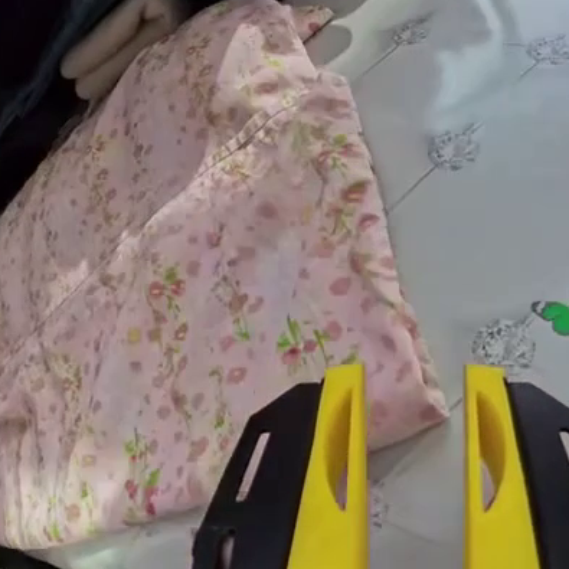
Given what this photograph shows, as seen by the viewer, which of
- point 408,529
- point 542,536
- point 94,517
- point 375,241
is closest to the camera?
point 542,536

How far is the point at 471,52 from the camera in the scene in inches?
10.55

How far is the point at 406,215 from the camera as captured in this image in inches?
9.72

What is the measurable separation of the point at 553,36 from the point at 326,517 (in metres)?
0.344

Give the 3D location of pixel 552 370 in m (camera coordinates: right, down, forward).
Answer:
(0.132, 0.039, 0.167)

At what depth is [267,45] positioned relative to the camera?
371mm

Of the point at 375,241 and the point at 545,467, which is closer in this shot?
the point at 545,467

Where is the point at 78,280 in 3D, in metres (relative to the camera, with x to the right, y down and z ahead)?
(-0.242, -0.014, 0.462)

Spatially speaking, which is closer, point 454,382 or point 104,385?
point 454,382

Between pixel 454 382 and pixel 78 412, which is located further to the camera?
pixel 78 412

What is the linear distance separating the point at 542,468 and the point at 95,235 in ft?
1.653

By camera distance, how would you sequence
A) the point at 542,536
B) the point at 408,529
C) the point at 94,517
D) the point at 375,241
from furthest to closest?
the point at 94,517 > the point at 375,241 > the point at 408,529 > the point at 542,536

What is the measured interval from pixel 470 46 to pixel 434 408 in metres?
0.272

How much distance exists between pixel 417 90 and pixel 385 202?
0.100m

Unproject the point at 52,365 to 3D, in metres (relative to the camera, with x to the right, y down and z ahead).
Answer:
(-0.277, 0.079, 0.447)

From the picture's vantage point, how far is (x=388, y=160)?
27.0cm

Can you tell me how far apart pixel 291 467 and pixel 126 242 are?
37.0 centimetres

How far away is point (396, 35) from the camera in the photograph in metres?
0.317

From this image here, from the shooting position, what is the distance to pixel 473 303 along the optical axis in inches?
8.05

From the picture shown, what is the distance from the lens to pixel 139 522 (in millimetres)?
290

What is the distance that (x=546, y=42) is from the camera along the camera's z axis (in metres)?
0.238

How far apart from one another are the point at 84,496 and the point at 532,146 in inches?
18.37

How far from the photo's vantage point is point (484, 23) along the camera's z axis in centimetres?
27.3
